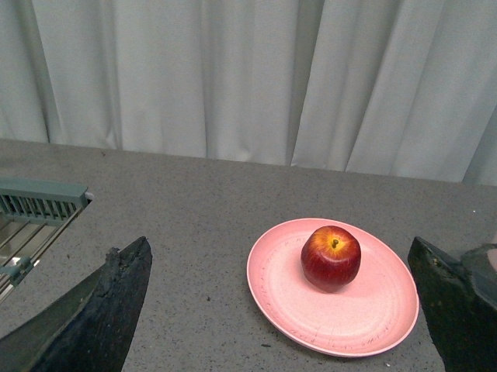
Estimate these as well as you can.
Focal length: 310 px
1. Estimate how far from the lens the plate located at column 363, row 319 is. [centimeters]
The depth is 39.3 cm.
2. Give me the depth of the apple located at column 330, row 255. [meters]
Its depth is about 0.392 m.
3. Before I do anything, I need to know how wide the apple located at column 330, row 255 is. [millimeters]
82 mm
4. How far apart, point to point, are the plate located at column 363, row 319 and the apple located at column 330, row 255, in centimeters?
Around 9.3 cm, point to point.
